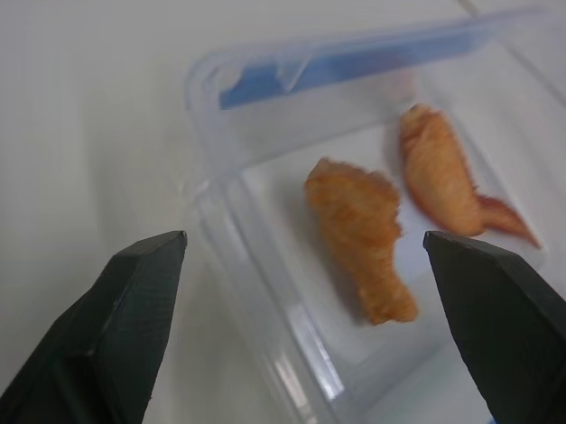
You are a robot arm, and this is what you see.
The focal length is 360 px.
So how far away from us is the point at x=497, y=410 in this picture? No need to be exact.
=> 7 centimetres
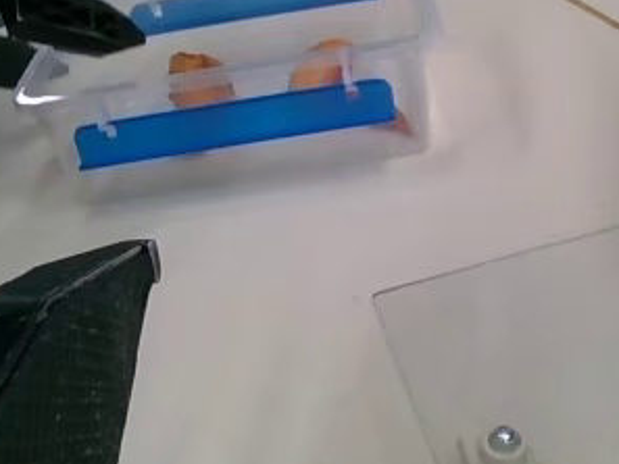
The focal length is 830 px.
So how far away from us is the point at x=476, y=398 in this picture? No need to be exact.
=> 29 centimetres
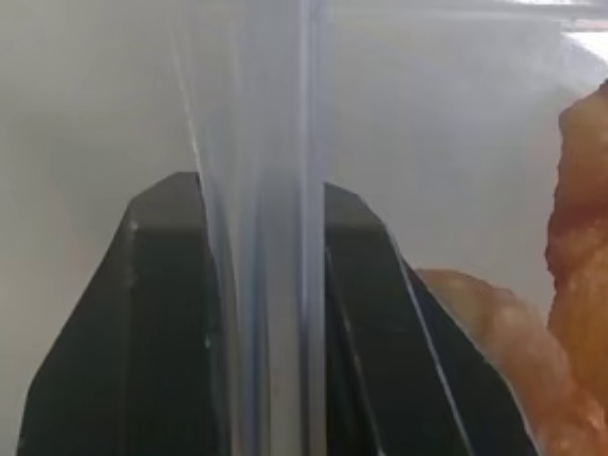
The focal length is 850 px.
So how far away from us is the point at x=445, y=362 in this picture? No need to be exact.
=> 7 centimetres
